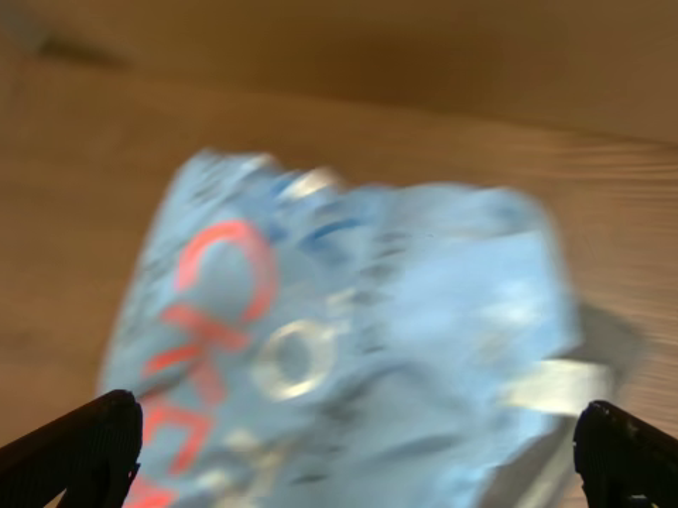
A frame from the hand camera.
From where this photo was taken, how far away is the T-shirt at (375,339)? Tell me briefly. Depth: 228 mm.
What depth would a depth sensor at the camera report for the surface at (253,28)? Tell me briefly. Roughly 340 mm from the viewpoint.
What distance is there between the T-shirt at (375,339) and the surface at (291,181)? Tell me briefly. About 101 mm.
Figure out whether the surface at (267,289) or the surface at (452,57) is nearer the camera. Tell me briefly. Closer: the surface at (267,289)
